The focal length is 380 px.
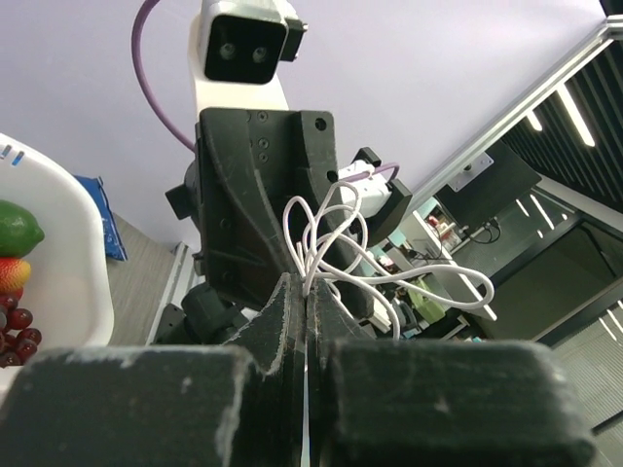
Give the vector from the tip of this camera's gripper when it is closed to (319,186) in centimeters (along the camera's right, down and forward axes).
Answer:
(0.7, -4.5, 6.0)

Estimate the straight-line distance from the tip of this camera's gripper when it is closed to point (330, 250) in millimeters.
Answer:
47

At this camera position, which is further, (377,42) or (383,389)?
(377,42)

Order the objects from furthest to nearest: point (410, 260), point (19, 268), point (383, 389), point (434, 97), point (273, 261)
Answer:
point (410, 260), point (434, 97), point (19, 268), point (273, 261), point (383, 389)

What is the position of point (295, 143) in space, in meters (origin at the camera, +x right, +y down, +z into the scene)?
(-0.010, -0.054, 0.223)

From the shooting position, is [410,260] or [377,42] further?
[410,260]

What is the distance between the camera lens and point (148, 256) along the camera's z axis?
0.701 meters

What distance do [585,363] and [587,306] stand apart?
2.073 feet

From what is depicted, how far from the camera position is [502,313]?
464.0cm

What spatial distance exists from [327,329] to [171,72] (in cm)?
69.1

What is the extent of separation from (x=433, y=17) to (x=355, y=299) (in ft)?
2.243

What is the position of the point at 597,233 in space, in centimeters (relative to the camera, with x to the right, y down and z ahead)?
(342.5, -2.0, 454.3)

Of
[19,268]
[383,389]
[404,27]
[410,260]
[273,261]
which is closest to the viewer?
[383,389]

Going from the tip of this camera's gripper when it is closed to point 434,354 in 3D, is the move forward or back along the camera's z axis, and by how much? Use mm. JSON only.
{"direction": "back", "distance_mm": 116}

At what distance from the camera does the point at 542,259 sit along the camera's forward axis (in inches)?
187.16

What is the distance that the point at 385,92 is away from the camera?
0.730m

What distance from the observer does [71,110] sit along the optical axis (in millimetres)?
660

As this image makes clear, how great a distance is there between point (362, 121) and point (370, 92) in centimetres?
5.4

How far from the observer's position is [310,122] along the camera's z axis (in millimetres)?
217

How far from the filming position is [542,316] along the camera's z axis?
14.360 ft

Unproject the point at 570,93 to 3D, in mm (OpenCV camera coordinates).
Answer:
(2389, -1311, 3490)

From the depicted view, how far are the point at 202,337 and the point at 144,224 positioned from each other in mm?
372

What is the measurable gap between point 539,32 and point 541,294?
4585 millimetres

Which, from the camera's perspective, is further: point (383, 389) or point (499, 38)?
point (499, 38)

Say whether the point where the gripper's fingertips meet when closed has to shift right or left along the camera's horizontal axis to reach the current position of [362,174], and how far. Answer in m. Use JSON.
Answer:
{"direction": "right", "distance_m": 0.064}

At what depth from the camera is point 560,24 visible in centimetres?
72.2

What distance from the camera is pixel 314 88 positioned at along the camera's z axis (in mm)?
705
